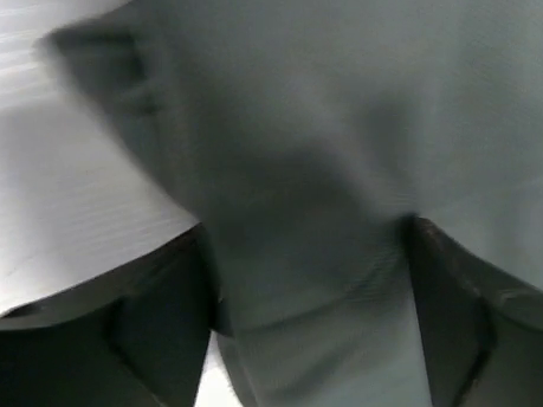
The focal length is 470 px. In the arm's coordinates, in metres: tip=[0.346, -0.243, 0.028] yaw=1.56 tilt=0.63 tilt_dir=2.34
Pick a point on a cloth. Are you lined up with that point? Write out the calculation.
Cloth: at (331, 63)
Going straight down, the gripper lands at: (315, 227)
Offset right in the picture: about 0.003 m
Offset up in the picture: about 0.054 m
Picture right, in the arm's axes = (cos(yaw), sin(yaw)) = (cos(1.56), sin(1.56)) = (0.011, 1.000)
Picture up, in the arm's axes = (-sin(yaw), cos(yaw)) = (-1.000, 0.011)
Move = offset right * picture right + offset up * picture up = 0.003 * (0.011, 1.000) + 0.054 * (-1.000, 0.011) = (-0.054, 0.004) m
Goal = tip + move = (0.346, -0.243) + (-0.054, 0.004) = (0.292, -0.239) m
Distance to move = sqrt((-0.054)^2 + 0.004^2) = 0.054 m
Lined up (within 0.02 m)? 0.054 >= 0.02, so no
